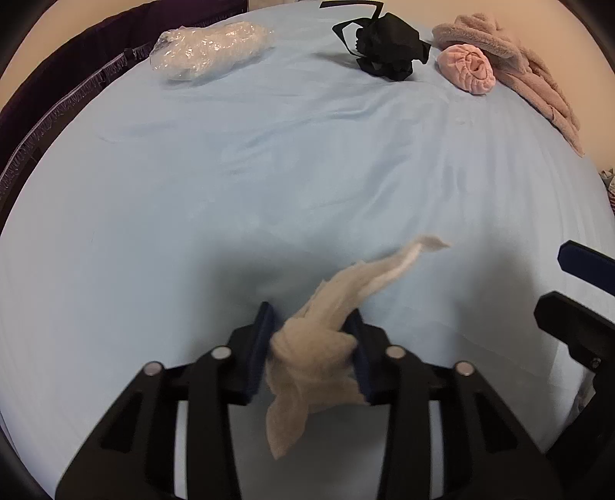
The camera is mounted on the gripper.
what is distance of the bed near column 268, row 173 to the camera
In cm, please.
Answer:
About 15.0 cm from the camera.
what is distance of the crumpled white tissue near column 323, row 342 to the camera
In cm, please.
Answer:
About 8.9 cm from the camera.
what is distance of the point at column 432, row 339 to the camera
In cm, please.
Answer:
About 11.7 cm from the camera.
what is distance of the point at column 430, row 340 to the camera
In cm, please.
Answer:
About 11.6 cm from the camera.
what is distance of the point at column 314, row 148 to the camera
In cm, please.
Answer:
About 16.0 cm from the camera.
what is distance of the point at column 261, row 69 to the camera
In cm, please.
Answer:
About 20.7 cm from the camera.
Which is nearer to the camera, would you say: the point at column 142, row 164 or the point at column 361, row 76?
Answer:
Going with the point at column 142, row 164.
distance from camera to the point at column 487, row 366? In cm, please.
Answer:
Looks like 10.9 cm.
